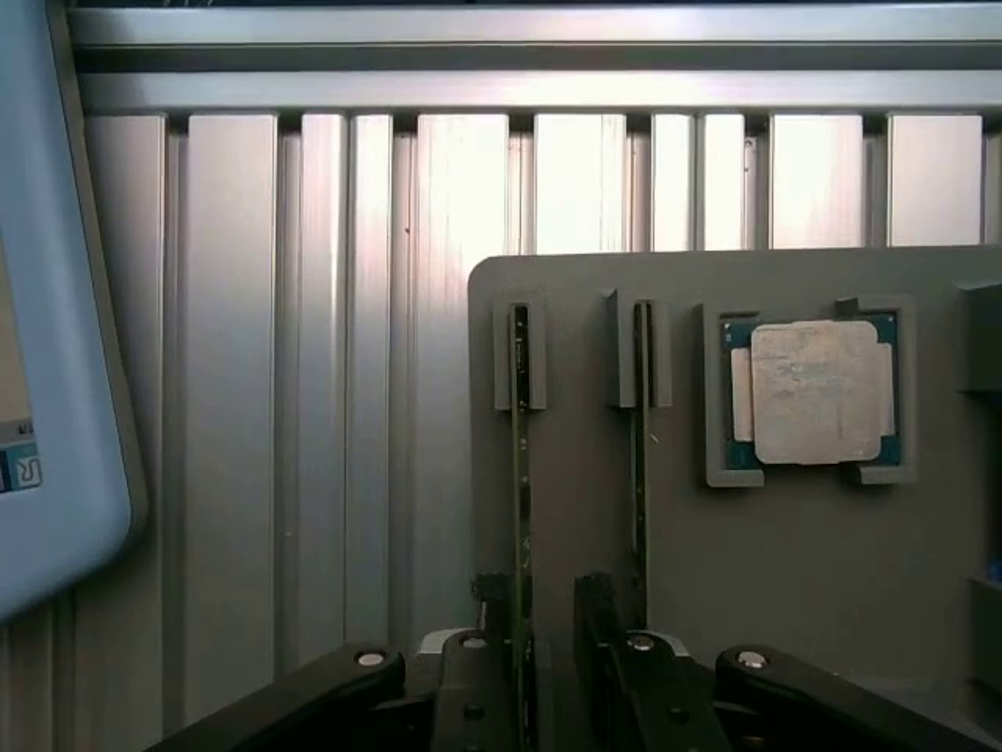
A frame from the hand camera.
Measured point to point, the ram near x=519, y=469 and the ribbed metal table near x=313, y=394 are 79 mm apart.
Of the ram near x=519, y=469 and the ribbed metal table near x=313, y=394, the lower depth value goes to the ram.
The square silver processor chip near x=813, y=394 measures 41 mm across.
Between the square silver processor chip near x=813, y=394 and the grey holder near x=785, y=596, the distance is 67 mm.
